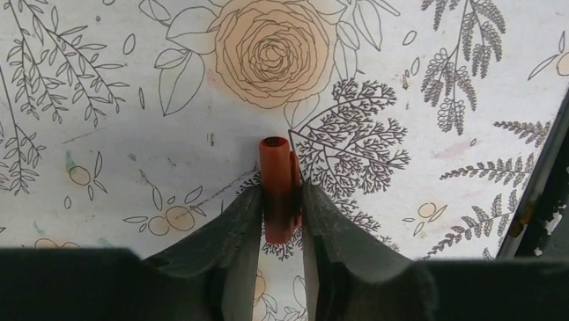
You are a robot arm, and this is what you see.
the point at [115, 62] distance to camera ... 5.0 inches
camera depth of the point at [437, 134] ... 5.6 inches
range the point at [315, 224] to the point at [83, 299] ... 2.8 inches
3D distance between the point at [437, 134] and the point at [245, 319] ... 3.7 inches
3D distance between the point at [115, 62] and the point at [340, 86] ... 3.0 inches
